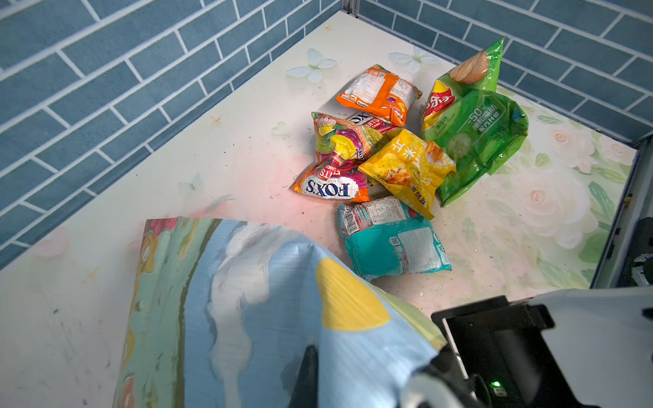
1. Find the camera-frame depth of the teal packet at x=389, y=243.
32.3 centimeters or so.
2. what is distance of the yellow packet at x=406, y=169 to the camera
Close to 33.8 centimeters.
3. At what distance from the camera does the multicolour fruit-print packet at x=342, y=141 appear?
Roughly 35.1 centimeters from the viewpoint.
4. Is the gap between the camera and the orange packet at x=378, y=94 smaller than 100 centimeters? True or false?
true
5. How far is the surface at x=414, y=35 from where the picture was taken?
That's 61.4 centimeters.
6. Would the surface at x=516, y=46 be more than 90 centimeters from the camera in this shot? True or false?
false
